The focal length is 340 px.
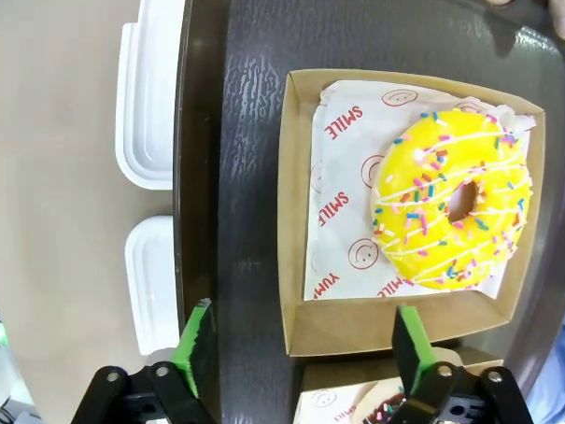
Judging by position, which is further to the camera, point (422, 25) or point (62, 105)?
point (62, 105)

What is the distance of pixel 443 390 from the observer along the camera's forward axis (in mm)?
79

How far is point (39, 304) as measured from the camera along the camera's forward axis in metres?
0.385

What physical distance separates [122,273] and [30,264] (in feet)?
0.480

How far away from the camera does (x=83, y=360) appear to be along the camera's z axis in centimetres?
41.5

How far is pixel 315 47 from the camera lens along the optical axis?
16.3cm

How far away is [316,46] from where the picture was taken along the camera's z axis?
163 millimetres

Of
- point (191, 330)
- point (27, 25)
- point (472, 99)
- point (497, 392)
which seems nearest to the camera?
point (497, 392)

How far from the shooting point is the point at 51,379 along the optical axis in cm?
41.8

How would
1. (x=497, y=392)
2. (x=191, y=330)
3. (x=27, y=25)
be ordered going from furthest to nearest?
1. (x=27, y=25)
2. (x=191, y=330)
3. (x=497, y=392)

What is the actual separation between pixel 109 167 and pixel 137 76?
11.0cm

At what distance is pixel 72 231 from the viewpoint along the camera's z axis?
1.208 ft

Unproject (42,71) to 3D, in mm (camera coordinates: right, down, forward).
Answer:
(-293, -174, 314)

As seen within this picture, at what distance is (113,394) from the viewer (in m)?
0.079

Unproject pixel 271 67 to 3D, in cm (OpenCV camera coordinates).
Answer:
(-0.6, -7.5, 16.6)

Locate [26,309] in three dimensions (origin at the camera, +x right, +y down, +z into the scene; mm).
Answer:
(-378, 139, 383)

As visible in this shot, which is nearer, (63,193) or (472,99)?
(472,99)

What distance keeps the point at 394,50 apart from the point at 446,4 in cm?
5.0

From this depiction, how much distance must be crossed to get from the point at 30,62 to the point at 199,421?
0.447 m

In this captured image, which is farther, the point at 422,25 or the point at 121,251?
the point at 121,251

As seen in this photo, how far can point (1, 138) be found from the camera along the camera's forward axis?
0.325 meters

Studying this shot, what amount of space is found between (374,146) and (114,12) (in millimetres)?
343

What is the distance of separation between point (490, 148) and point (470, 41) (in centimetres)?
7.3
